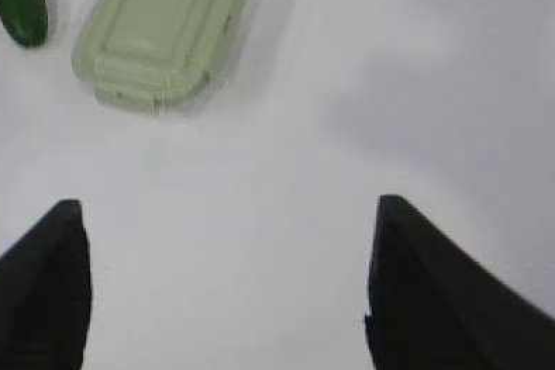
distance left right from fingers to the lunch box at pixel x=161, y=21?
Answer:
Left by 38 mm.
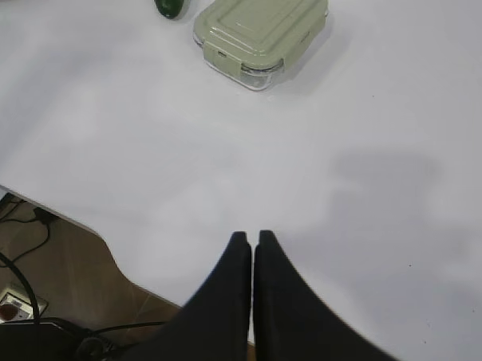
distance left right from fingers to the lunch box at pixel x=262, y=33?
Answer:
Right by 16 mm.
